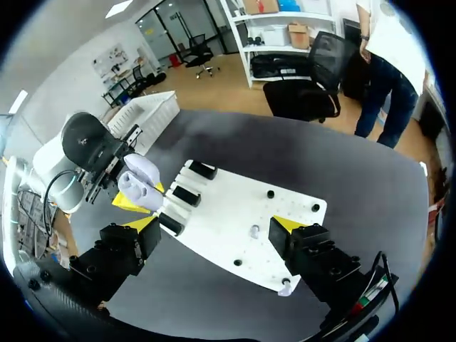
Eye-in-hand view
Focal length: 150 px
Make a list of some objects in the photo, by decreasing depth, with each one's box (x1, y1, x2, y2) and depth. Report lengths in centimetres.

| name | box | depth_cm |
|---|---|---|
| black office chair | [182, 34, 214, 79] | 209.9 |
| black bag | [251, 53, 310, 78] | 145.7 |
| white metal shelf | [243, 46, 310, 53] | 131.5 |
| black office chair | [264, 31, 356, 123] | 81.6 |
| white storage box | [108, 91, 180, 155] | 40.2 |
| white board | [158, 160, 327, 291] | 23.1 |
| yellow plastic part | [112, 183, 165, 214] | 13.3 |
| yellow plastic part | [274, 215, 308, 234] | 8.6 |

